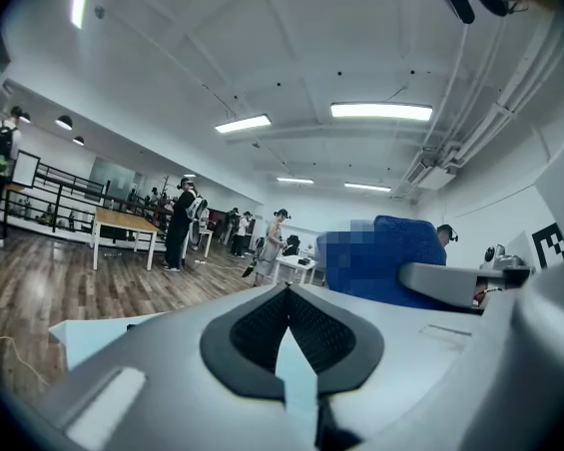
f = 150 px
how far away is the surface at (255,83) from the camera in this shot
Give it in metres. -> About 1.950 m.
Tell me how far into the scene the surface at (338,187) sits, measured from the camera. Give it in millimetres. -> About 4750 mm.
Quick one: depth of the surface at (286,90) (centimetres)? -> About 200.9 cm.
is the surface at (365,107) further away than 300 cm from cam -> No.
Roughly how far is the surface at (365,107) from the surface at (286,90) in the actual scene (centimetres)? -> About 156.3 cm.
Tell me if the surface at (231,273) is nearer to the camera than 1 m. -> No.
